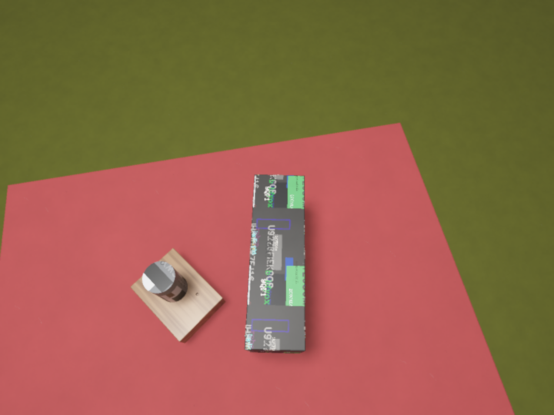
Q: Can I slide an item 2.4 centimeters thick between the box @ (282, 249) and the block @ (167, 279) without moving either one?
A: Yes.
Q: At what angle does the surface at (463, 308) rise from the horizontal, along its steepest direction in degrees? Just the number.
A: 0
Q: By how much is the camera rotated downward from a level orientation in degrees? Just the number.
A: 67
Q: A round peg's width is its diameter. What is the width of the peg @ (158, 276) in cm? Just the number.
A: 3.5
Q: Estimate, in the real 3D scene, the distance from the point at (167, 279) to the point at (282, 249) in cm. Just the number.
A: 12.9
